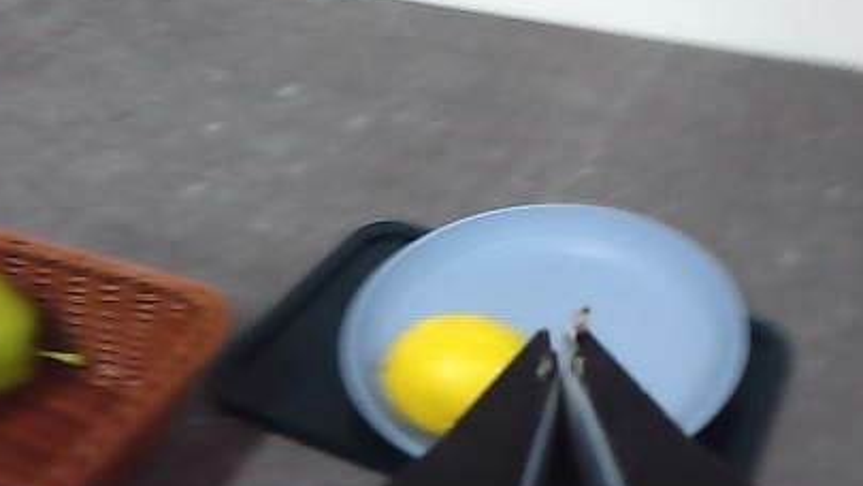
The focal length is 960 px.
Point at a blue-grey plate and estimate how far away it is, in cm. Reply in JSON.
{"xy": [525, 267], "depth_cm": 53.9}
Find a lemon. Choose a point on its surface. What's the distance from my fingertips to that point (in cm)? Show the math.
Where the fingertips would meet: at (570, 400), depth ≈ 12.3 cm
Lemon: at (444, 359), depth ≈ 42.2 cm
Forward = object depth - fingertip depth = 42.2 - 12.3 = 29.9 cm
Right of the fingertips ≈ -5.3 cm
Down from the fingertips ≈ 5.4 cm
Total distance = √(forward² + right² + down²) = √(29.9² + (-5.3)² + 5.4²) = 30.8 cm
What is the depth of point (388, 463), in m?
0.438
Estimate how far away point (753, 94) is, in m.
0.747
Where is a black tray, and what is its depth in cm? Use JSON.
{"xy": [273, 376], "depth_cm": 48.4}
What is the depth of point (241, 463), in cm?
44.3
